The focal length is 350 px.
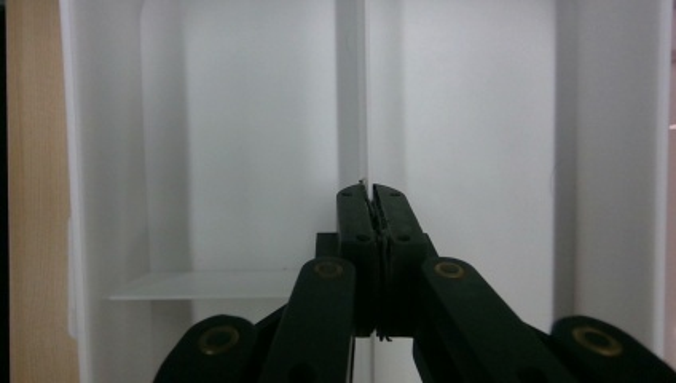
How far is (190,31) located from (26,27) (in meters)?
0.129

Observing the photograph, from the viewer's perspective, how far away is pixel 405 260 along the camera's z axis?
0.084 metres

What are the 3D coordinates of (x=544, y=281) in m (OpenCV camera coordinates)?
(0.119, 0.052, 0.198)

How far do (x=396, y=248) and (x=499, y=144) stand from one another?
0.146m

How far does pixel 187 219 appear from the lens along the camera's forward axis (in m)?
0.200

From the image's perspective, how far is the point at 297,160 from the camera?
0.201 metres

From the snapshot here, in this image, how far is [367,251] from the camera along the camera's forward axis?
0.282 feet

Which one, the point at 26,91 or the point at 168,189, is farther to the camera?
the point at 26,91

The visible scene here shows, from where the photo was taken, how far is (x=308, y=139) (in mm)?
201

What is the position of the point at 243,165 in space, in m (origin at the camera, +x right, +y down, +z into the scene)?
(-0.055, -0.015, 0.202)

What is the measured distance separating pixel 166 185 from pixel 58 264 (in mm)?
101

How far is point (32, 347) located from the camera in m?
0.221

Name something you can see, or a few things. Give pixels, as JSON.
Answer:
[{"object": "thin upright divider wall", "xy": [364, 96]}]

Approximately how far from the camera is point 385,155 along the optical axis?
0.657ft

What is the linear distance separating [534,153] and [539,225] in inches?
1.63

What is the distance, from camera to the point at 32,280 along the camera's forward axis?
0.223 metres

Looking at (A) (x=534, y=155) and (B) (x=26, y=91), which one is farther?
(B) (x=26, y=91)
